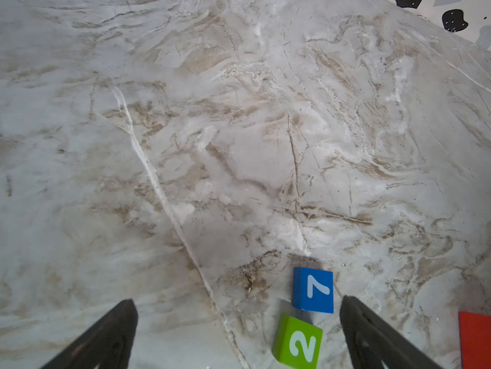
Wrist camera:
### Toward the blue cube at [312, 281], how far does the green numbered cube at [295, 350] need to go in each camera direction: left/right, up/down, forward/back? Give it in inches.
right: 0.7 inches; up: 1.6 inches; forward: 0.7 inches

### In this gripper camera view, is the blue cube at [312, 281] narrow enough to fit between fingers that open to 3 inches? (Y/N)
Y

